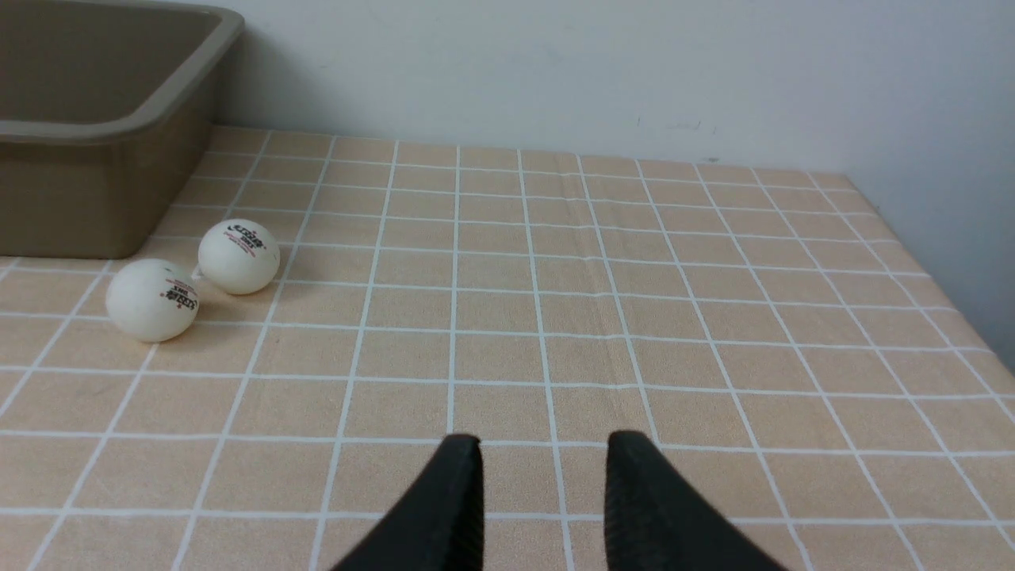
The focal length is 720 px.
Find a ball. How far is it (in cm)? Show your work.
Pixel: (238, 251)
Edges: (216, 285), (261, 226)
Size in the image = sqrt((261 - 216)^2 + (285 - 226)^2) = 74 px
True size: about 3.8 cm
Depth = focal length * true size / size in the image = 720 * 3.8 / 74 = 37.0 cm
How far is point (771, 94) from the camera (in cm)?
56.7
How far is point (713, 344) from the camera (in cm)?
39.8
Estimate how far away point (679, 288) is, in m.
0.441
